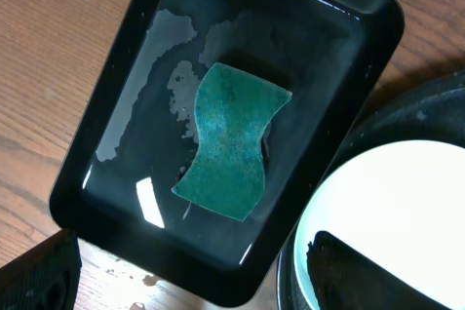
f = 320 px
Q: Determine whether the small rectangular tray near <280, 18> is positioned to the right of the gripper in the frame. True or false?
A: true
Q: What's the left-right separation from the fingertips to the green sponge near <241, 100> (millimeters)? Leave out the unit. Count right as positive.
A: 36
Q: Tell me whether the jaws would still fall short of the small rectangular tray near <280, 18> once pushed 100 mm along their axis. True or false?
A: true
Q: What is the vertical displacement of the small rectangular tray near <280, 18> from the gripper axis in the gripper's frame (millimeters)? Leave out the unit. Use signs: + is up.
A: 44
